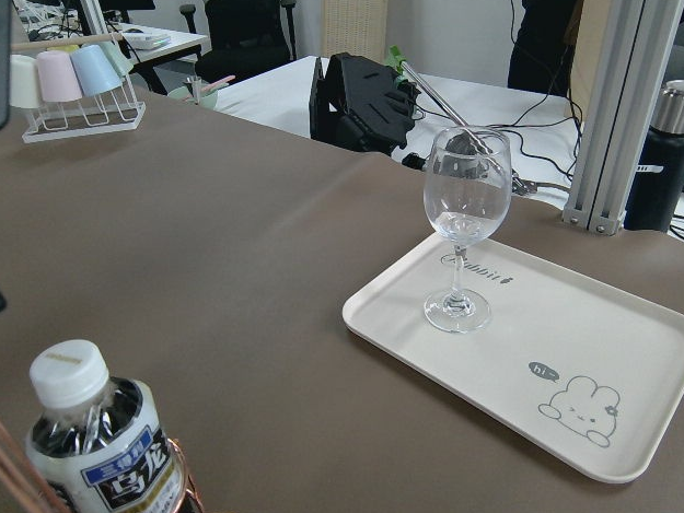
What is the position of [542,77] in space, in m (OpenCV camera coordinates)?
(0.565, -0.507, 1.420)

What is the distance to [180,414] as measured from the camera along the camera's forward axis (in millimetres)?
467

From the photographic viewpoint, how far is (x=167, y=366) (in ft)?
1.686

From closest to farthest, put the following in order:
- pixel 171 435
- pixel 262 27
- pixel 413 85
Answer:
1. pixel 171 435
2. pixel 413 85
3. pixel 262 27

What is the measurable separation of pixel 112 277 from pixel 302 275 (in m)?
0.245

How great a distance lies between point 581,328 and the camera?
50.7 cm

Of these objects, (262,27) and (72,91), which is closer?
(72,91)

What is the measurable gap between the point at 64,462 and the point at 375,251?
45.3 centimetres

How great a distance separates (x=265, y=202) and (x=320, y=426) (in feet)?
1.323

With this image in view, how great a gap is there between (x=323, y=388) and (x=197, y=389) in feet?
0.399

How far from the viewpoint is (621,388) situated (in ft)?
1.465

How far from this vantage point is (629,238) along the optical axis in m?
0.613

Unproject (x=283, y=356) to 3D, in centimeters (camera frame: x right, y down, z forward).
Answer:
(-5.9, 10.1, 51.3)

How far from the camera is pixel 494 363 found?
481 mm

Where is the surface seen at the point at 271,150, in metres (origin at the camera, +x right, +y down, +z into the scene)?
(-0.126, -0.191, 0.911)

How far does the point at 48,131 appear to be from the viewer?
3.486ft

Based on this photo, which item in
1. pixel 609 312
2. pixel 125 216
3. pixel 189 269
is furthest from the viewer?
pixel 125 216

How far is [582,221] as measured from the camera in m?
0.634

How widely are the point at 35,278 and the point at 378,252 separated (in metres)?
0.442

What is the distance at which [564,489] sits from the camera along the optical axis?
382mm

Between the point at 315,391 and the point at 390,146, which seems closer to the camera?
the point at 315,391

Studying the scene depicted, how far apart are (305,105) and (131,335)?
961mm

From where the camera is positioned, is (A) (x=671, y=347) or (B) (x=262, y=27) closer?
(A) (x=671, y=347)
